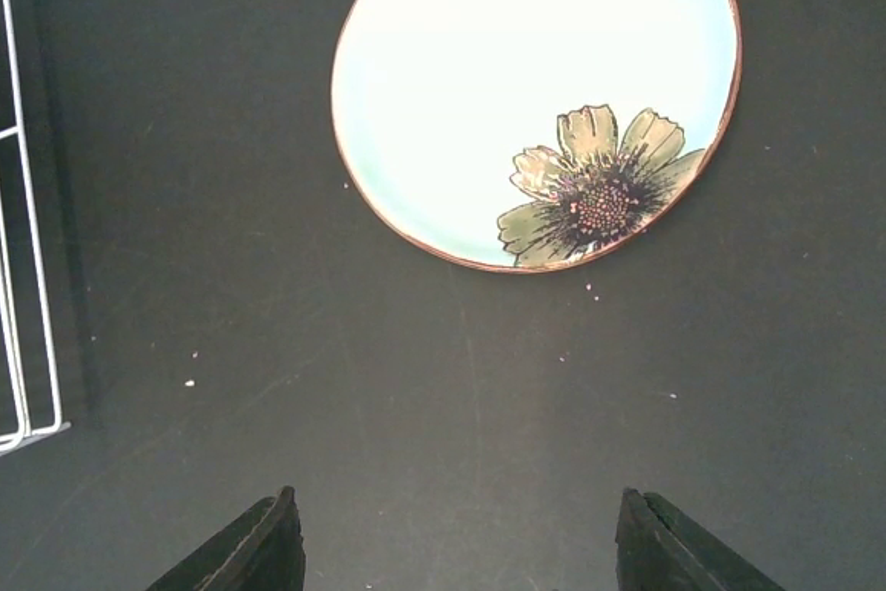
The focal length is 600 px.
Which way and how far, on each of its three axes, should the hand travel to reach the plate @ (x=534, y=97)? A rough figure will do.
Right by 2 in, up by 2 in, forward by 10 in.

